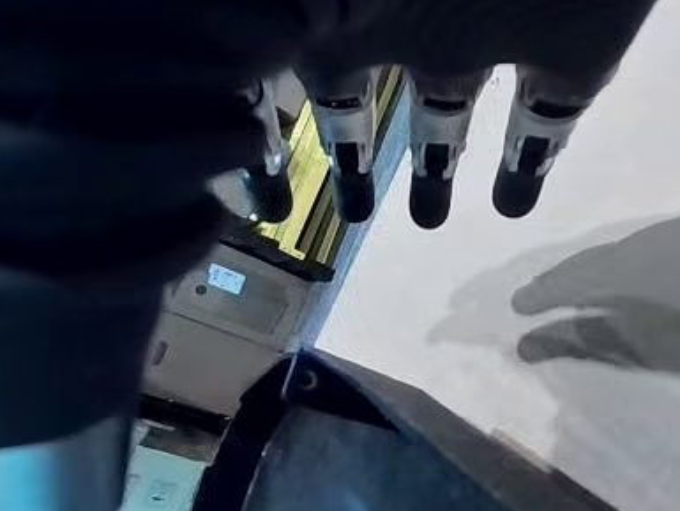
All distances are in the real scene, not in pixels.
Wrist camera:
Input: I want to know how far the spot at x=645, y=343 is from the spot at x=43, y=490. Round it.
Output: About 16 cm.
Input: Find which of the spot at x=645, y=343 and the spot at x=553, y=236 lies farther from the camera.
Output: The spot at x=553, y=236.
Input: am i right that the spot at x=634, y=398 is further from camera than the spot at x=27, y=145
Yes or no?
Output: Yes.
